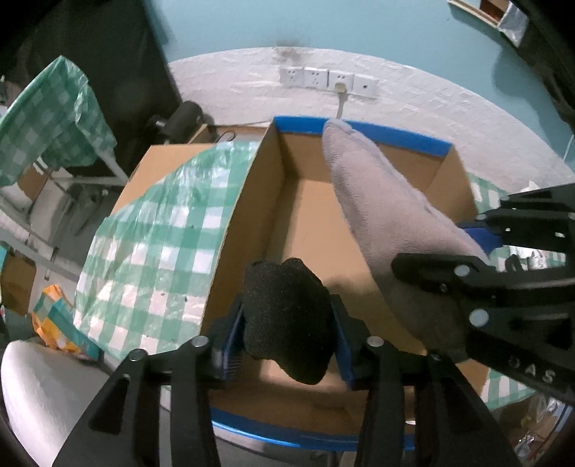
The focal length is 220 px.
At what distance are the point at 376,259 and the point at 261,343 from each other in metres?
0.086

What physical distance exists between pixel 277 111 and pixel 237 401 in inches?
36.08

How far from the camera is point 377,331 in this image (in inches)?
8.78

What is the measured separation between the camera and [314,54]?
0.517m

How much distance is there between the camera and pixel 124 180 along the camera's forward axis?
0.526m

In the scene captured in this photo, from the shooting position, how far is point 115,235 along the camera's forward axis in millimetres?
283

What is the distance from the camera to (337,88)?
60.6cm

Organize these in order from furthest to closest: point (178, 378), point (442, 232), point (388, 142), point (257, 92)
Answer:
point (257, 92)
point (388, 142)
point (442, 232)
point (178, 378)

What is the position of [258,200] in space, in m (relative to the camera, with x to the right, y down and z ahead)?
(-0.028, -0.043, 0.225)

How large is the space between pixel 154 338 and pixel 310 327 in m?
0.259

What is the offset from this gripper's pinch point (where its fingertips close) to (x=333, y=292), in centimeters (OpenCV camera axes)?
(5.6, 2.4, 12.0)

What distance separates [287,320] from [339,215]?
229mm

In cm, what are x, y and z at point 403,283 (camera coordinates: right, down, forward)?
(6.8, 2.4, 11.4)

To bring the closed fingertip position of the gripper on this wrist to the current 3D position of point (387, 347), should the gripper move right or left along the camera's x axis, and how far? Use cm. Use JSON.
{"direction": "right", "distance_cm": 3.9}

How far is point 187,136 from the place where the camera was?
2.544ft

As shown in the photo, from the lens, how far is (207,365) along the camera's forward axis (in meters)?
0.069

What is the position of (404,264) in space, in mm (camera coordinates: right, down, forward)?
(64, 12, 105)

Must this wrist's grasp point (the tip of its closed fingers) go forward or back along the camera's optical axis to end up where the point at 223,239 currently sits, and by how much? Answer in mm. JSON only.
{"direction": "forward", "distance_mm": 33}

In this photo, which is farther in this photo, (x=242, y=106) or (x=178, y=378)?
(x=242, y=106)

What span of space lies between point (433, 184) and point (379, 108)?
57.1cm

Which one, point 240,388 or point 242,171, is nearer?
point 240,388

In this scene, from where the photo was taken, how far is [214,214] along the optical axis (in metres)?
0.320

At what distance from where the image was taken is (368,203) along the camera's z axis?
0.393ft

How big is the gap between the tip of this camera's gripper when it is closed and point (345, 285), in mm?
142

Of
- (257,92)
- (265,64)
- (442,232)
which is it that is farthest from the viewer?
(257,92)

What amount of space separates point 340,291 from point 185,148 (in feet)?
1.206

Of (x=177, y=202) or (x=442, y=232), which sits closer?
(x=442, y=232)
